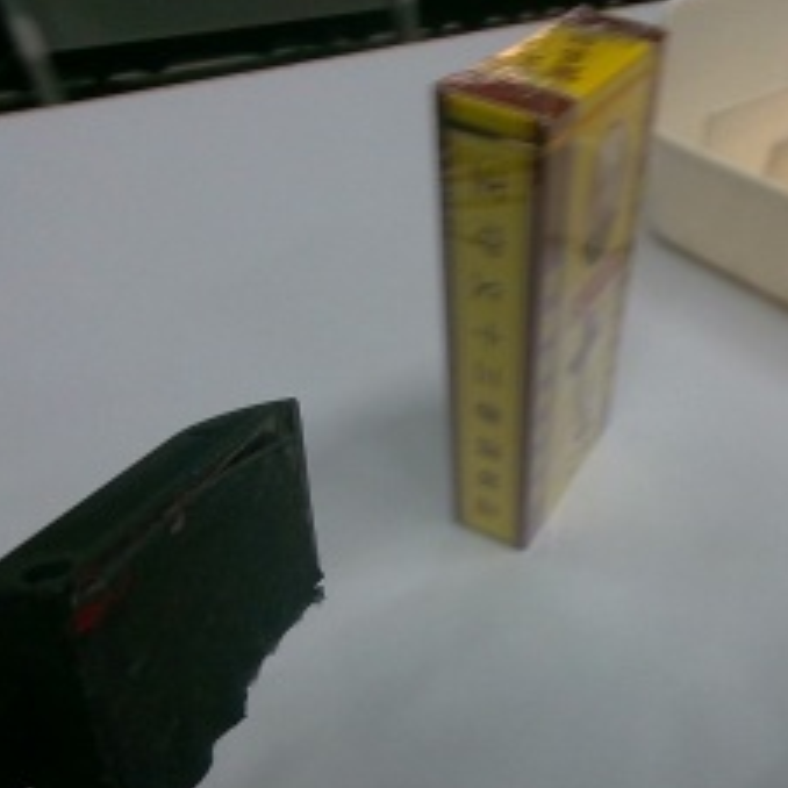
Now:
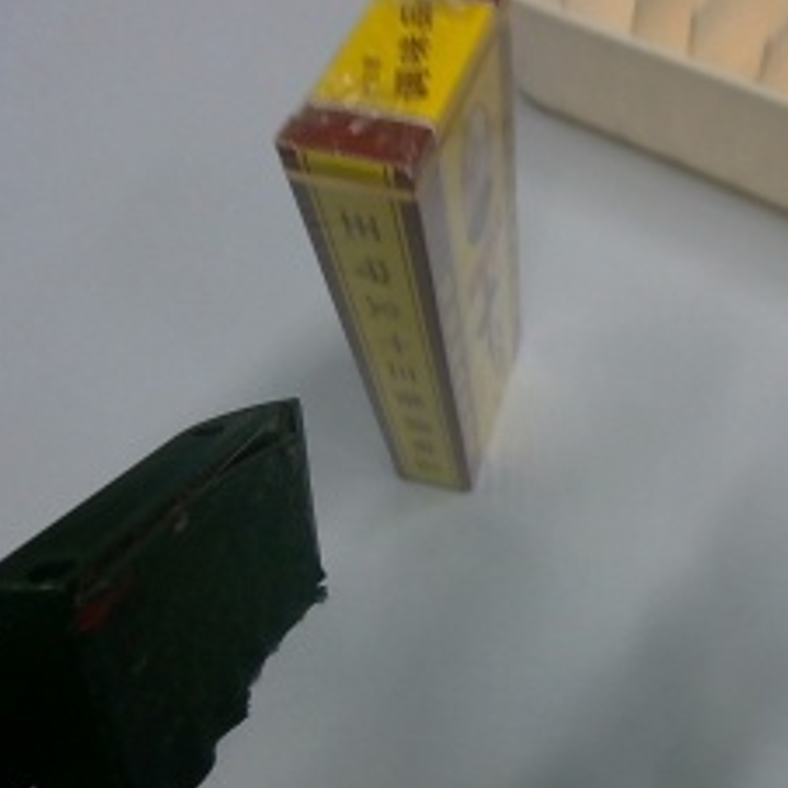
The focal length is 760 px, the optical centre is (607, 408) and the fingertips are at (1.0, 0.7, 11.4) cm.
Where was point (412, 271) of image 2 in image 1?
[527, 243]
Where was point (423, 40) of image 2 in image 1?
[584, 51]
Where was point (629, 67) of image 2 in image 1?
[756, 207]
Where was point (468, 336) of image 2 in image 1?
[561, 360]
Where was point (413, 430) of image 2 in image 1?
[482, 456]
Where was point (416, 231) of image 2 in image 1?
[540, 193]
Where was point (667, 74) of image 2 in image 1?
out of view
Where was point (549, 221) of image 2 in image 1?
[654, 335]
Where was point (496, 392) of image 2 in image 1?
[573, 457]
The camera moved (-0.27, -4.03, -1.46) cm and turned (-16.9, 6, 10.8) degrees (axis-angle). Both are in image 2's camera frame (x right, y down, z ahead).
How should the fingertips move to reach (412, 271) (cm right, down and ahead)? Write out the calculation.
Match in image 1: (527, 243)
Lens distortion: small
Without the rotation = (527, 243) rotated by (16.9, -6, -10.8) degrees = (374, 9)
Disparity in y = 9 - 271 = -262 px
Pixels from centre = 9 - 408 = -399 px
Depth = (focal length · move down - pixels from centre · move ahead) / disparity = (760 · (-4.03) - (-399) · (-1.46)) / (-262) = (-3062.8 - 582.54) / (-262) = -3645.34 / (-262) = 13.9 cm
Right of the camera = (x - centre x) · depth / focal length = (412 - 607) · 13.9 / 760 = -3.6 cm
Down from the camera = (y - centre y) · depth / focal length = (271 - 408) · 13.9 / 760 = -2.5 cm
Offset = (right, down, depth) - fingertips = (-3.6, -2.5, 13.9) - (1.0, 0.7, 11.4) = (-4.6, -3.2, 2.5) cm
Between the fingers? no
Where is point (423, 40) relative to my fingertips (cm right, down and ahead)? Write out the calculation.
Match in image 1: (584, 51)
Lens distortion: small
Without the rotation = (584, 51) rotated by (16.9, -6, -10.8) degrees = (383, -262)
Disparity in y = -262 - 40 = -302 px
Pixels from centre = -262 - 408 = -670 px
Depth = (focal length · move down - pixels from centre · move ahead) / disparity = (760 · (-4.03) - (-670) · (-1.46)) / (-302) = (-3062.8 - 978.2) / (-302) = -4041 / (-302) = 13.4 cm
Right of the camera = (x - centre x) · depth / focal length = (423 - 607) · 13.4 / 760 = -3.2 cm
Down from the camera = (y - centre y) · depth / focal length = (40 - 408) · 13.4 / 760 = -6.5 cm
Offset = (right, down, depth) - fingertips = (-3.2, -6.5, 13.4) - (1.0, 0.7, 11.4) = (-4.2, -7.2, 2.0) cm
Between the fingers? no
